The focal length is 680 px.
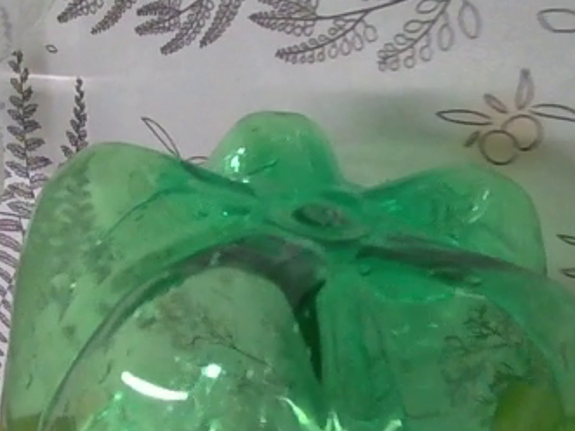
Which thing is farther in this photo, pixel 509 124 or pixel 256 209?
pixel 509 124

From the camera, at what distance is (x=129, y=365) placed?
0.191ft

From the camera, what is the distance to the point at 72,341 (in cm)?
6.3

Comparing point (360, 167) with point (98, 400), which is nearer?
point (98, 400)

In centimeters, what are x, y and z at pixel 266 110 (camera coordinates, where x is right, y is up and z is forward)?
(-0.4, 1.8, 11.6)

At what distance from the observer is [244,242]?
6.3 cm

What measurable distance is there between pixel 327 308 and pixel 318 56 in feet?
0.196

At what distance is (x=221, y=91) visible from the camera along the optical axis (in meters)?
0.120

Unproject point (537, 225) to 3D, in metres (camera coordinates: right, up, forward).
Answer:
(0.034, -0.001, 0.094)

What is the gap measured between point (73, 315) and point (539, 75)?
0.067 metres

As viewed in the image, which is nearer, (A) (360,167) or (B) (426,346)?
(B) (426,346)

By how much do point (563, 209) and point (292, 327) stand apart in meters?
0.053

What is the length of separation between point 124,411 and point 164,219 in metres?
0.018

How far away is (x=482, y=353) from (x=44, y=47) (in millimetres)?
117

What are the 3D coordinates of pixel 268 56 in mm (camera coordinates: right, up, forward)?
(-3, 27, 113)

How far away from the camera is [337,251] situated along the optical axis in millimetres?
63

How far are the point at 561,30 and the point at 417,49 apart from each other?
0.79 inches

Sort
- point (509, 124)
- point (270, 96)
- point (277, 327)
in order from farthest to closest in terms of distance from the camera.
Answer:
point (270, 96) > point (509, 124) > point (277, 327)

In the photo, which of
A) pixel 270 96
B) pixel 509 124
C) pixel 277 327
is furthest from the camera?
pixel 270 96

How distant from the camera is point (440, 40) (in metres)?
0.097

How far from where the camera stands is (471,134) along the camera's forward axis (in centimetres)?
9.8

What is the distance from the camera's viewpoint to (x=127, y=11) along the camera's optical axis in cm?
12.7

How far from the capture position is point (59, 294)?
65 mm
